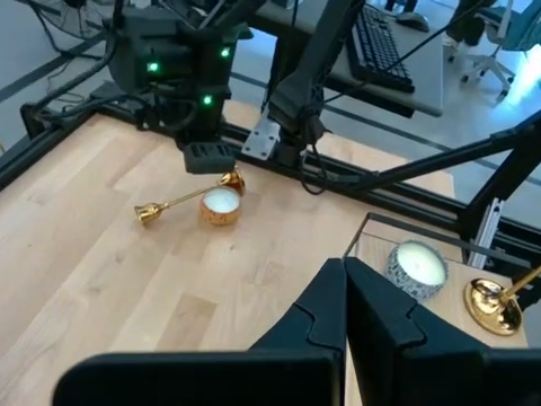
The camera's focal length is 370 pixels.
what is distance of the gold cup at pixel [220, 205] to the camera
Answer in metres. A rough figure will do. 0.57 metres
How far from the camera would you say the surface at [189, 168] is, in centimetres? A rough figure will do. 42 centimetres
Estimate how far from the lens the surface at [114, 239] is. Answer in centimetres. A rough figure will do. 53 centimetres
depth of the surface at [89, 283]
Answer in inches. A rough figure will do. 19 inches
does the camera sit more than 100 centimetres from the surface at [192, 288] No
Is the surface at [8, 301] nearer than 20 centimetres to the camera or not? No
